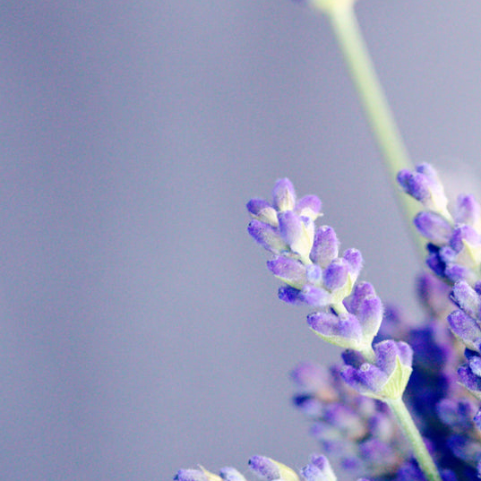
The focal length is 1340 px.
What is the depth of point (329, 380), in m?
0.207
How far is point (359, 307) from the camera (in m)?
0.181
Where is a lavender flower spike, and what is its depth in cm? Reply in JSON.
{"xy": [339, 304], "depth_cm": 18.0}
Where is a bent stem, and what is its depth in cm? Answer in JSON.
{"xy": [373, 107], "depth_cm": 20.9}
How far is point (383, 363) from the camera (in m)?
0.181
